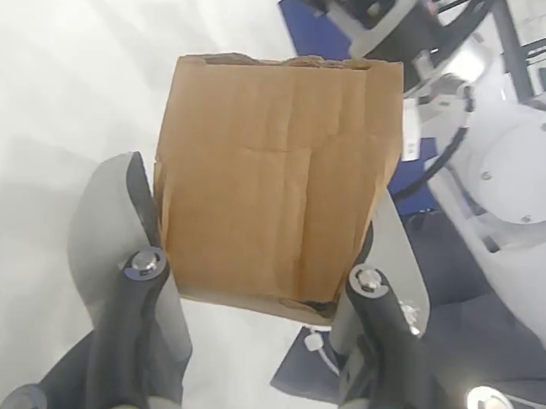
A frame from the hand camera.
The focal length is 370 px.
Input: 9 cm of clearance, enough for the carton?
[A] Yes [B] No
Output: [A]
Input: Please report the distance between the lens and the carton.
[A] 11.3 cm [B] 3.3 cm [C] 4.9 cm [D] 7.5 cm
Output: [A]
